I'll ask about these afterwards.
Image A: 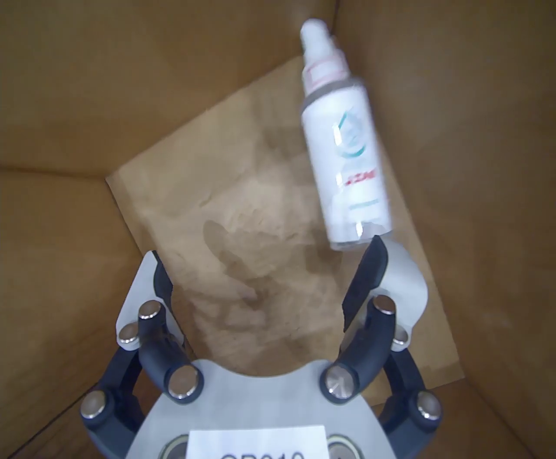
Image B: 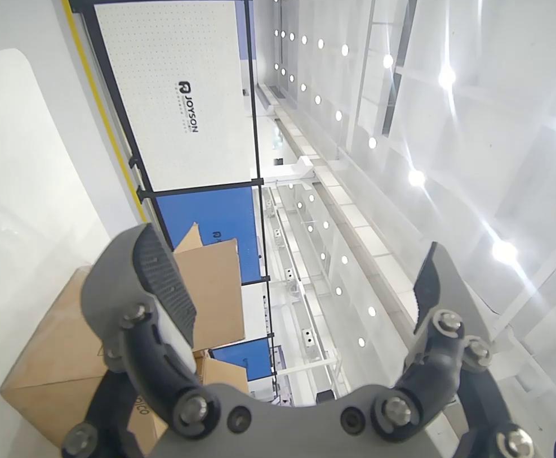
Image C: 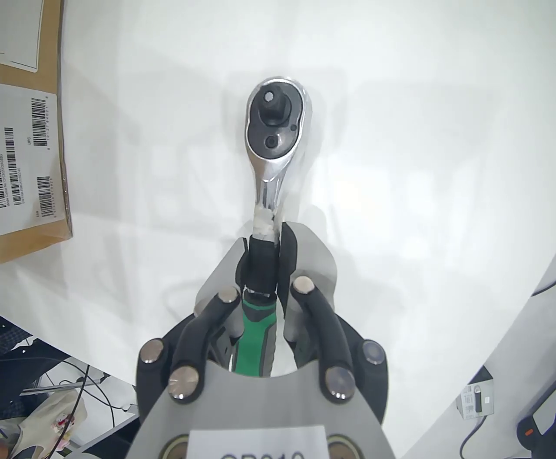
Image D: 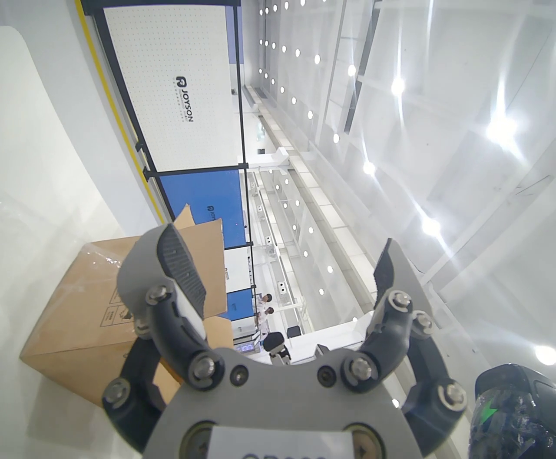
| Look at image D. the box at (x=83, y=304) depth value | 10.3 inches. |
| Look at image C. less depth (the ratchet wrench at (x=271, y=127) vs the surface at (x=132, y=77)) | The ratchet wrench at (x=271, y=127). |
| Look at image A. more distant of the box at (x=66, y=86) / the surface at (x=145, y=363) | The box at (x=66, y=86). |
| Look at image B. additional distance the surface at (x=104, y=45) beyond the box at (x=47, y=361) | 61.8 inches. |
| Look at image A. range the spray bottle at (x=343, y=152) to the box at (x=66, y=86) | 6.2 inches. |
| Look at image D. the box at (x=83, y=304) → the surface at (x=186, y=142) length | 94.4 inches. |
